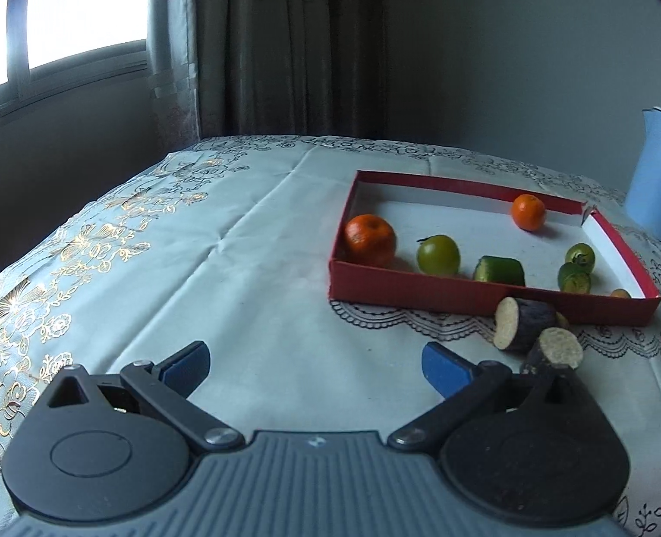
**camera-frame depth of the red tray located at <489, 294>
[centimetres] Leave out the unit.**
20.0

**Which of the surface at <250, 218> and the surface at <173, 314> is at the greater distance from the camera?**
surface at <250, 218>

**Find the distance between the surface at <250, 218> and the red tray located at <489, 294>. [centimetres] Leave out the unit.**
24.3

